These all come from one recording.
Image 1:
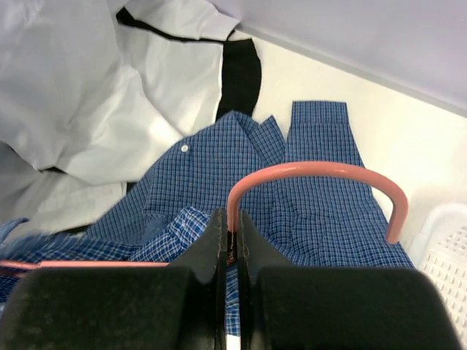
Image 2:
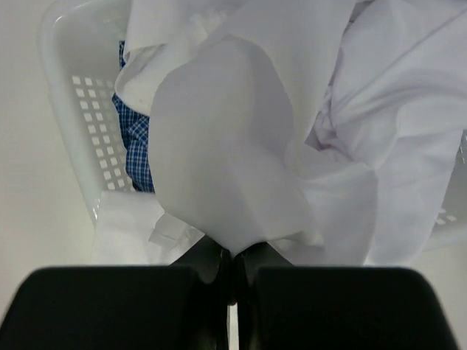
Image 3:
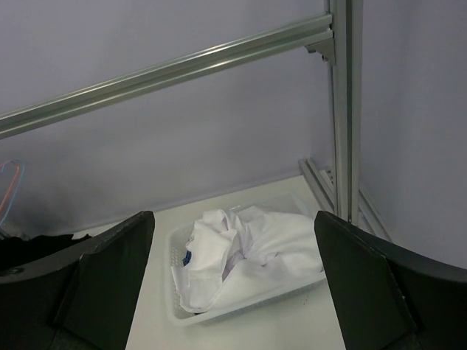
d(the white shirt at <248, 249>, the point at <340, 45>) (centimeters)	42.3
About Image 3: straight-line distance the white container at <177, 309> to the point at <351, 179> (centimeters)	43.5
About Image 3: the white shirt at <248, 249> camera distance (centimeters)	61.9
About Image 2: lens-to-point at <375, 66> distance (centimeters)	19.3
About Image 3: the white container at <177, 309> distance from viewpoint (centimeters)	58.5
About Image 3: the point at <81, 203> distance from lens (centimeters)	95.7
